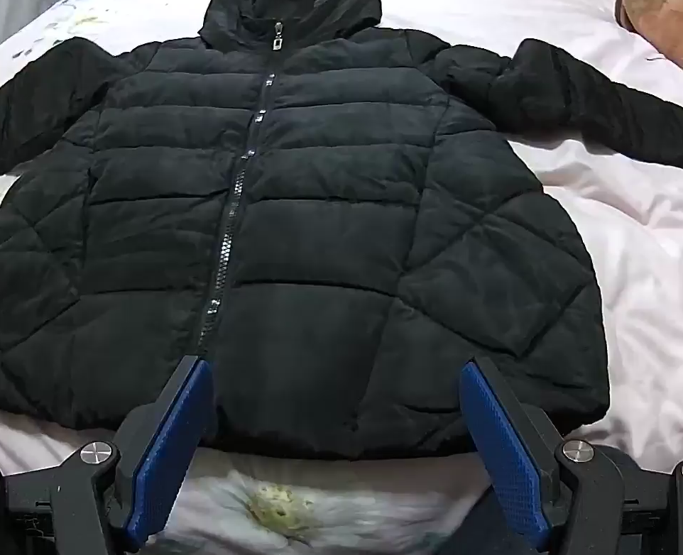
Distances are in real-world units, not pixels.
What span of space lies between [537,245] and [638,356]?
0.373 feet

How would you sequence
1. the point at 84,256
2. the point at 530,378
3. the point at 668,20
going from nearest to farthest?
1. the point at 530,378
2. the point at 84,256
3. the point at 668,20

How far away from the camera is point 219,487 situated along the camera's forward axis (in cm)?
23.6

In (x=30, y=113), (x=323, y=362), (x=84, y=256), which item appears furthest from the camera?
(x=30, y=113)

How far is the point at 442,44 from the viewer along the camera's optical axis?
1.656 ft

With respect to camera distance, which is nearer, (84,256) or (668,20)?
(84,256)

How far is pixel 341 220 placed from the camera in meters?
0.310

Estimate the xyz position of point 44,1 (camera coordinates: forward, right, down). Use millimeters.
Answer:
(1306, -1319, -1200)

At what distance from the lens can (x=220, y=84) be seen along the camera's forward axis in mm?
444

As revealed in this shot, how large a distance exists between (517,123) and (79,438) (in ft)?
1.580

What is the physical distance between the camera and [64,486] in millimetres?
63

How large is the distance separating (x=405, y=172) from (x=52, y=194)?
0.312 meters

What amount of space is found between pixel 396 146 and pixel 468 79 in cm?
15.3

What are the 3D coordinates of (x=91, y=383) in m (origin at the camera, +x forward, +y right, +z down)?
(0.244, -0.160, 0.071)

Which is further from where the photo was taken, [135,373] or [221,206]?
[221,206]

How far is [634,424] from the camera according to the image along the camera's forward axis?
22.4cm

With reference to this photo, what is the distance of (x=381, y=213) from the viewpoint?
1.037 ft

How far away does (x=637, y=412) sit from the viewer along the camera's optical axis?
22.9 centimetres

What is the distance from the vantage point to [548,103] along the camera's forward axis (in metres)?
0.396

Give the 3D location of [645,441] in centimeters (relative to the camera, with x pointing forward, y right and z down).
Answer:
(21.6, 19.4, 10.8)

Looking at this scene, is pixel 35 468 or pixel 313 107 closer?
pixel 35 468

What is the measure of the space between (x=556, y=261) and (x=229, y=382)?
0.707ft

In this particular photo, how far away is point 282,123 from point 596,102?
34.8 cm
